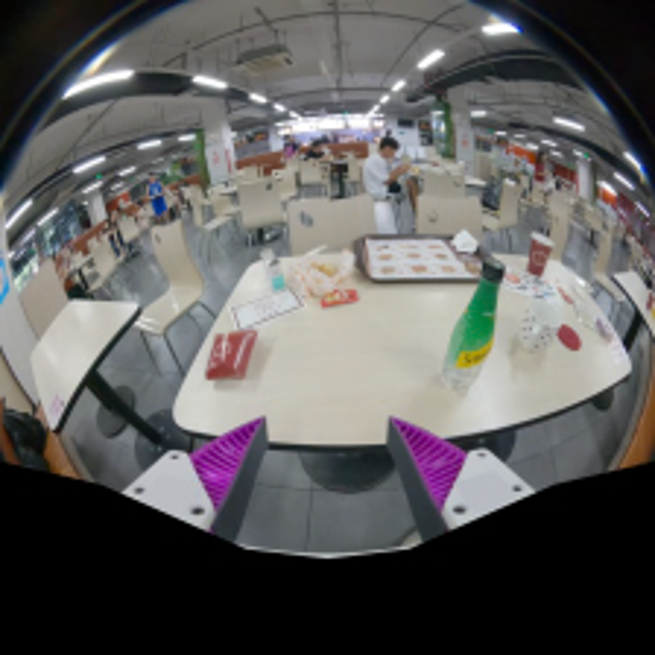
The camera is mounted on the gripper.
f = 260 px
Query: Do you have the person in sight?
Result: yes
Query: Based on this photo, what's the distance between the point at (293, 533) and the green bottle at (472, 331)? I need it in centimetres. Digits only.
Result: 99
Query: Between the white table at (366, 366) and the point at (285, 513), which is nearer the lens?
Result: white table at (366, 366)
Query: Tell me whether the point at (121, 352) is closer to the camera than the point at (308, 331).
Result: no
